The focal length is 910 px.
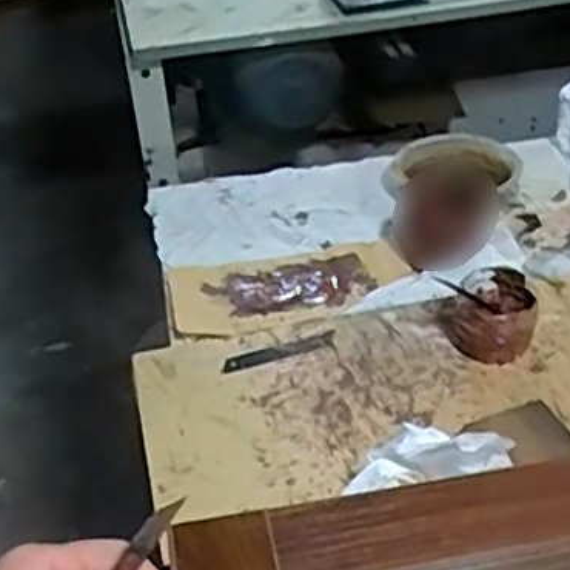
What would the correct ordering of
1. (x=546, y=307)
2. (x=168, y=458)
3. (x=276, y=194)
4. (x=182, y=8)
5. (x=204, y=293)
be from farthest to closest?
(x=182, y=8), (x=276, y=194), (x=204, y=293), (x=546, y=307), (x=168, y=458)

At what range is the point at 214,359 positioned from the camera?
2.504 feet

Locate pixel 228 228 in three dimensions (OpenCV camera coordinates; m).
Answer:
(-0.059, -0.058, 0.961)

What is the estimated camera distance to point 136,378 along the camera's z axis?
76.0 centimetres

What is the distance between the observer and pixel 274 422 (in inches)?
28.04

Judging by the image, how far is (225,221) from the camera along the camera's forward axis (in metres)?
0.968

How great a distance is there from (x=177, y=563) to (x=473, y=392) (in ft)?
1.298

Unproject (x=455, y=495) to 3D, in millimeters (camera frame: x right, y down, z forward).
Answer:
(77, 95, 405)

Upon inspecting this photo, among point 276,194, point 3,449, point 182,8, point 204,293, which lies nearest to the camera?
point 204,293

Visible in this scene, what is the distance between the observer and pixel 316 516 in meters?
0.398

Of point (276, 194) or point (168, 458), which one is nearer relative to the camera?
point (168, 458)

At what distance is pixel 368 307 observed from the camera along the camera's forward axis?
0.810 meters

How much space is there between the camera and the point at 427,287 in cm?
82.6

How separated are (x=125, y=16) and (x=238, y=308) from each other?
2.345 feet

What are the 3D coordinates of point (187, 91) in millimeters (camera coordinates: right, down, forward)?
(-186, -366, 1768)

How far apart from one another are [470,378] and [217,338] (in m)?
0.217

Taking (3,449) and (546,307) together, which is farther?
(3,449)

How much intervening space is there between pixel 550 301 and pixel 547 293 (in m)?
0.010

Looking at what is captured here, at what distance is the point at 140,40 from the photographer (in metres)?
1.372

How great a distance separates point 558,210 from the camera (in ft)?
3.096

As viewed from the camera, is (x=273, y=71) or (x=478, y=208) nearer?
(x=478, y=208)

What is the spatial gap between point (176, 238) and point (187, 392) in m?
0.259

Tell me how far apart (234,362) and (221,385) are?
0.094 feet
